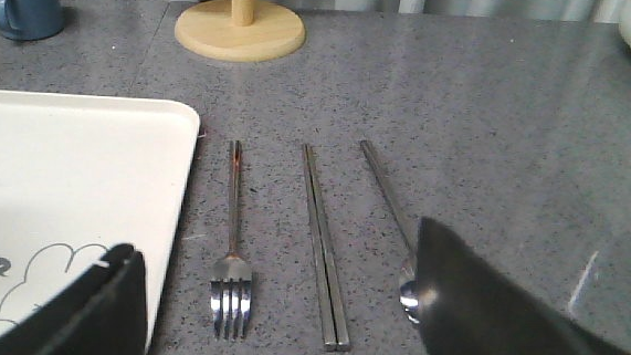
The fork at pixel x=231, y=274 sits 232 mm from the gripper's fingertips.
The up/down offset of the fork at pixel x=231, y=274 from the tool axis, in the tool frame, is 133 mm down.
